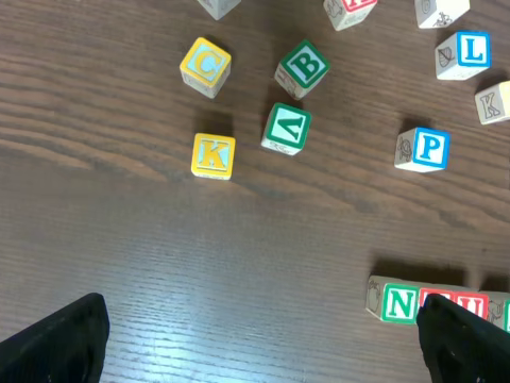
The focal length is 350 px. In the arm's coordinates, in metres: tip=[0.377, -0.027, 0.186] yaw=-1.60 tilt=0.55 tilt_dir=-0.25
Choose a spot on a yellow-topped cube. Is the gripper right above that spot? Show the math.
Yellow-topped cube: at (214, 147)
Spot straight below the gripper: (227, 249)
Offset right in the picture ≈ -0.012 m
Offset up in the picture ≈ 0.079 m
Picture right, in the arm's axes = (cos(yaw), sin(yaw)) = (cos(-1.60), sin(-1.60)) = (-0.029, -1.000)
Picture up, in the arm's axes = (-sin(yaw), cos(yaw)) = (1.000, -0.029)
Move = offset right * picture right + offset up * picture up = -0.012 * (-0.029, -1.000) + 0.079 * (1.000, -0.029) = (0.079, 0.010) m
New position = tip + move = (0.377, -0.027) + (0.079, 0.010) = (0.456, -0.017) m
Distance to move = sqrt(0.079^2 + 0.010^2) = 0.080 m
Lined up (within 0.02 m)? 0.080 >= 0.02, so no
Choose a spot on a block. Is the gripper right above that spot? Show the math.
Block: at (304, 65)
Spot straight below the gripper: (227, 249)
Offset right in the picture ≈ 0.056 m
Offset up in the picture ≈ 0.146 m
Picture right, in the arm's axes = (cos(yaw), sin(yaw)) = (cos(-1.60), sin(-1.60)) = (-0.029, -1.000)
Picture up, in the arm's axes = (-sin(yaw), cos(yaw)) = (1.000, -0.029)
Move = offset right * picture right + offset up * picture up = 0.056 * (-0.029, -1.000) + 0.146 * (1.000, -0.029) = (0.144, -0.060) m
New position = tip + move = (0.377, -0.027) + (0.144, -0.060) = (0.521, -0.087) m
Distance to move = sqrt(0.144^2 + (-0.060)^2) = 0.156 m
Lined up (within 0.02 m)? 0.156 >= 0.02, so no
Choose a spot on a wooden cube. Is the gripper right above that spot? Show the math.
Wooden cube: at (464, 51)
Spot straight below the gripper: (227, 249)
Offset right in the picture ≈ 0.192 m
Offset up in the picture ≈ 0.168 m
Picture right, in the arm's axes = (cos(yaw), sin(yaw)) = (cos(-1.60), sin(-1.60)) = (-0.029, -1.000)
Picture up, in the arm's axes = (-sin(yaw), cos(yaw)) = (1.000, -0.029)
Move = offset right * picture right + offset up * picture up = 0.192 * (-0.029, -1.000) + 0.168 * (1.000, -0.029) = (0.162, -0.197) m
New position = tip + move = (0.377, -0.027) + (0.162, -0.197) = (0.539, -0.224) m
Distance to move = sqrt(0.162^2 + (-0.197)^2) = 0.255 m
Lined up (within 0.02 m)? 0.255 >= 0.02, so no
